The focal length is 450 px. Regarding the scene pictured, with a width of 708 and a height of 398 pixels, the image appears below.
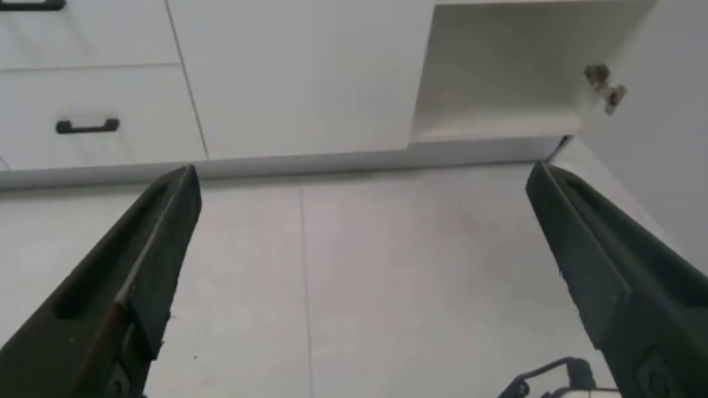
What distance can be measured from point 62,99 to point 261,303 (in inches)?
18.81

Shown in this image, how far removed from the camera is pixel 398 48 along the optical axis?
746 mm

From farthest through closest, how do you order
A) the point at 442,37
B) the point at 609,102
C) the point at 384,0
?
1. the point at 442,37
2. the point at 609,102
3. the point at 384,0

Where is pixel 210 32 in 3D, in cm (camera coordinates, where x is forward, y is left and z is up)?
(66.7, 21.9, 25.1)

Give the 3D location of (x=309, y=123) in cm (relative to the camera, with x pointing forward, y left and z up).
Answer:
(83.2, 8.6, 14.0)

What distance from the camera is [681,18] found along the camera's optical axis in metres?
0.722

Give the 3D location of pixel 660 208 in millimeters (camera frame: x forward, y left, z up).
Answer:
(812, -538, -17)

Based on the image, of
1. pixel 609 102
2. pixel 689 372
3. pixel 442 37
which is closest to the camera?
pixel 689 372

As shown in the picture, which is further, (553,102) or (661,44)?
(553,102)

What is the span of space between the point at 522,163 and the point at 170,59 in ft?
2.588

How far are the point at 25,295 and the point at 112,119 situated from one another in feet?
1.159

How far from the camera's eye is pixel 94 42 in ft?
2.127

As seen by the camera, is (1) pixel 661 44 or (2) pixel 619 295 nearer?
(2) pixel 619 295

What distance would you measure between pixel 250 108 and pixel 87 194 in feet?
1.402

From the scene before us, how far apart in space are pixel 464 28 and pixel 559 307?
29.01 inches

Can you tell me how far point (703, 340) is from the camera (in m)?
0.075

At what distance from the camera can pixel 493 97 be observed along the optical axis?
1.013 meters

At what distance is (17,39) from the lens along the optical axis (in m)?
0.629

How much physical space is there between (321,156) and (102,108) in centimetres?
42.6

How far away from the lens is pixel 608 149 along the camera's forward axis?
0.901 meters

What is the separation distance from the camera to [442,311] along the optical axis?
0.817m

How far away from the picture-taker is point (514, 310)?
835 mm

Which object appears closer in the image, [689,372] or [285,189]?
[689,372]
